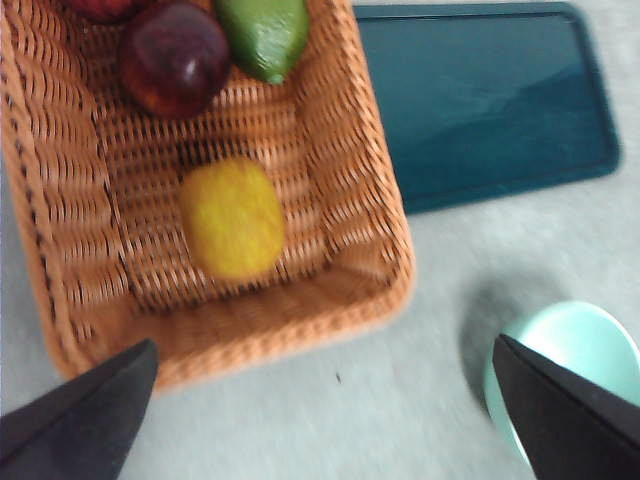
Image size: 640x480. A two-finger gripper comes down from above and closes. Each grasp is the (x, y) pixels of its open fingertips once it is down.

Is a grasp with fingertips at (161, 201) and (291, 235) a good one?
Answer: Yes

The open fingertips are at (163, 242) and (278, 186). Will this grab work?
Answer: Yes

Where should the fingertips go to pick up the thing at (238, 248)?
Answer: [[164, 244], [288, 210]]

